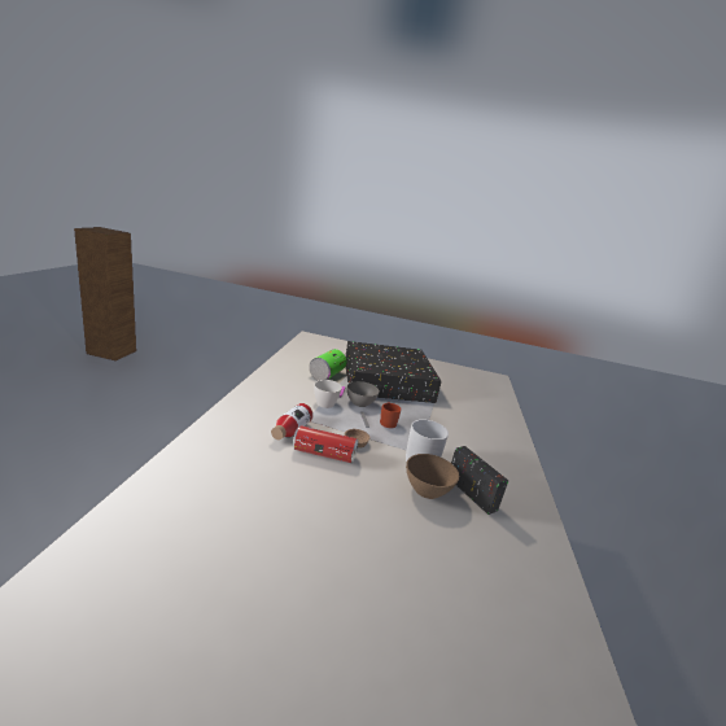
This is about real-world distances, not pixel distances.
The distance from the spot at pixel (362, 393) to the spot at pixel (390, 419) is 0.162 m.
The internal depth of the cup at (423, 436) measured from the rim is 0.078 m.
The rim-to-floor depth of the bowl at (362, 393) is 0.042 m.
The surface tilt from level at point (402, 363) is 0°.
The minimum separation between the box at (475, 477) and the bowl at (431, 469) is 0.018 m.
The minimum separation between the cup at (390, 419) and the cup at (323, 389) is 0.117 m.
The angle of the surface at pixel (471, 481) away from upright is 0°.
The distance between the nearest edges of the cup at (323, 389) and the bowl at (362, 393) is 0.019 m.
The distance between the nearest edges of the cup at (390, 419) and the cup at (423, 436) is 0.096 m.
